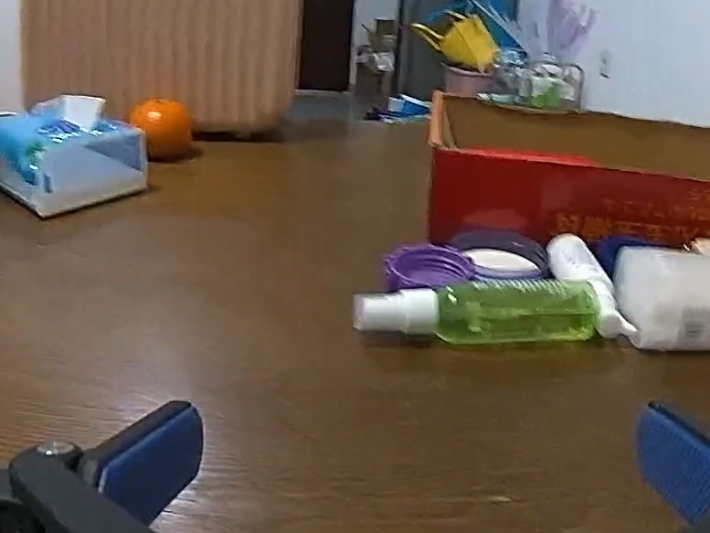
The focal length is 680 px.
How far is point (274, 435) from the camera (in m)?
0.270
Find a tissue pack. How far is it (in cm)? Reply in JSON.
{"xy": [64, 154], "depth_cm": 45.6}
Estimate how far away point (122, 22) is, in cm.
61.9
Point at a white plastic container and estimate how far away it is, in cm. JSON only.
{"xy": [690, 300], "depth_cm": 34.5}
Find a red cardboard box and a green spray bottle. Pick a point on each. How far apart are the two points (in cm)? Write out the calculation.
Red cardboard box: at (626, 199), depth ≈ 45.2 cm
Green spray bottle: at (489, 313), depth ≈ 34.3 cm
Offset in the image plane ≈ 12.4 cm
Depth offset = 45.2 − 34.3 = 10.9 cm
Straight-line distance = √(offset in the image plane² + depth offset²) = √(12.4² + 10.9²) = 16.5 cm
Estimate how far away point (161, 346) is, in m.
0.323
